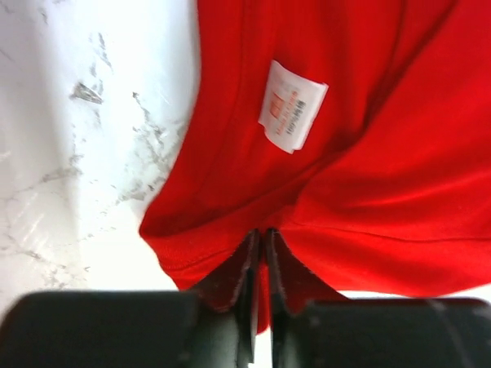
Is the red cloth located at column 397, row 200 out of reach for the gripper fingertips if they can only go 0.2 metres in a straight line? No
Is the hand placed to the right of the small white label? No
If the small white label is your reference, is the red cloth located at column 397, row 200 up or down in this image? Down
